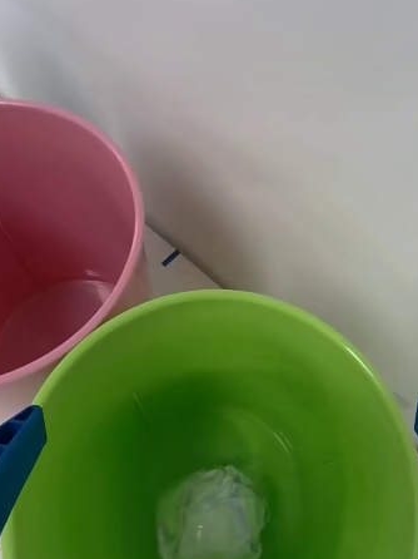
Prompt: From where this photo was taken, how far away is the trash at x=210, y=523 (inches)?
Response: 13.0 inches

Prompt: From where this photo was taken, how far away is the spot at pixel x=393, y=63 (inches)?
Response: 8.0 inches

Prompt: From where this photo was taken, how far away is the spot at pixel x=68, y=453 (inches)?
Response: 9.4 inches

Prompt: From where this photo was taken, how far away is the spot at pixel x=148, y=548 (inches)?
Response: 12.6 inches

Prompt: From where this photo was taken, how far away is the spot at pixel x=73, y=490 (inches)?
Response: 9.8 inches

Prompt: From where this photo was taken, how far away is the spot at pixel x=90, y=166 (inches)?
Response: 12.0 inches

